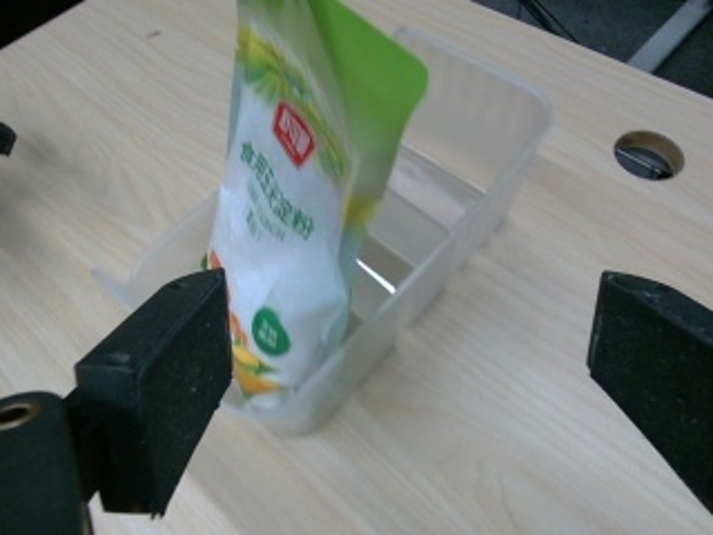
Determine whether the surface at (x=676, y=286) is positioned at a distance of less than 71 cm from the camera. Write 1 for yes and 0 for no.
1
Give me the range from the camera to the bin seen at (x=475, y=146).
33 cm
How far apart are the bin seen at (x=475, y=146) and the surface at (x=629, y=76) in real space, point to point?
17 cm
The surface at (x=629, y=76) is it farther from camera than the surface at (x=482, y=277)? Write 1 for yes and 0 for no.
1
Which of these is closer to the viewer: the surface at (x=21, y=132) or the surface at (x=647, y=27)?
The surface at (x=21, y=132)
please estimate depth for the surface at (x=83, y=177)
39 cm
